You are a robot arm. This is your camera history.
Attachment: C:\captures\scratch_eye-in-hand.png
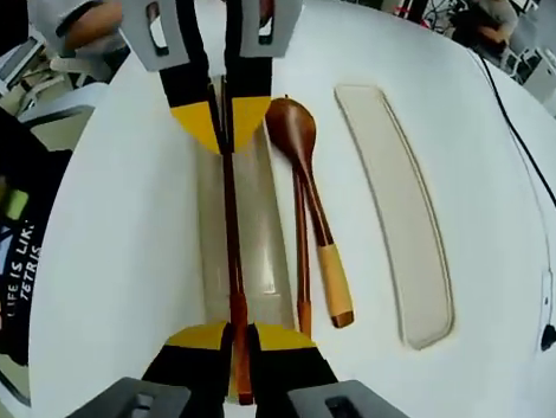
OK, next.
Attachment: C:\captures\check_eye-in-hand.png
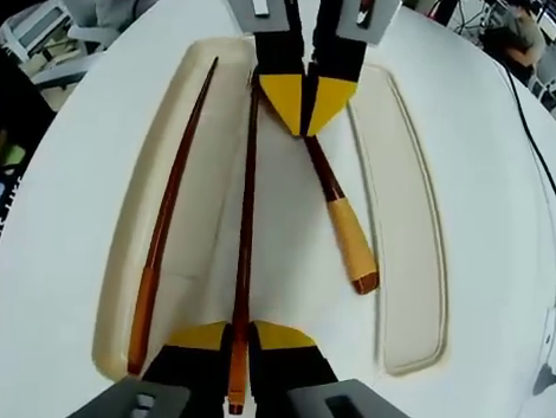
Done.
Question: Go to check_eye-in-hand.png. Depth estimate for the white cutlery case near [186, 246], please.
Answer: 5.1 in

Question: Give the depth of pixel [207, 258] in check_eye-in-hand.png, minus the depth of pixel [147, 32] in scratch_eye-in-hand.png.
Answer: 2.0 in

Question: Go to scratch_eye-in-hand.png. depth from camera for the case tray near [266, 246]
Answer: 6.4 in

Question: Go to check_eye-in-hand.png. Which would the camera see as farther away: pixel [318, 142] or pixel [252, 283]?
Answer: pixel [318, 142]

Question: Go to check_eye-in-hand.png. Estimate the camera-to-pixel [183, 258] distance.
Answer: 5.0 in

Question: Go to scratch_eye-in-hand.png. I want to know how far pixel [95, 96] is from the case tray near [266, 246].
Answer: 14.8 in

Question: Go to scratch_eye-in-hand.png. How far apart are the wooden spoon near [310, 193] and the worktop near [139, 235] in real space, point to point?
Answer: 4.9 in

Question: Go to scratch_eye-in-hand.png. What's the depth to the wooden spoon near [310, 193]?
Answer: 6.9 in

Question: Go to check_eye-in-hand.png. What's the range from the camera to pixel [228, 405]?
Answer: 4.0 in

